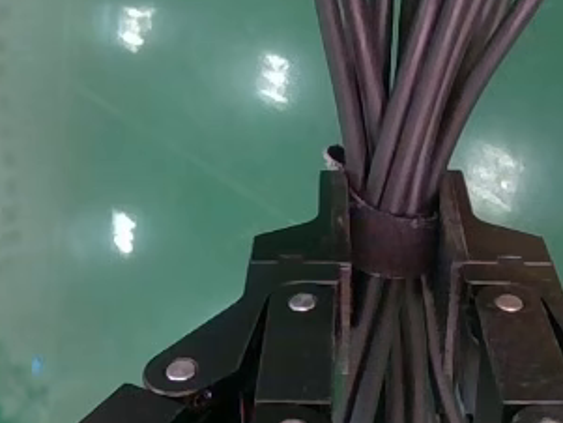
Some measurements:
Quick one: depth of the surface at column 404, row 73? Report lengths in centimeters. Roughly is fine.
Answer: 14
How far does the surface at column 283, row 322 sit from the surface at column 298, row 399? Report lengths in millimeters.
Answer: 18
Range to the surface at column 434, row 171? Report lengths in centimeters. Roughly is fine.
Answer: 15
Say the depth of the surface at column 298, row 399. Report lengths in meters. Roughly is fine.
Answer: 0.10
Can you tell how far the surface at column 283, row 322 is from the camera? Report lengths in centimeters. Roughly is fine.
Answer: 12
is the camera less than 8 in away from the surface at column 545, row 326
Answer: yep
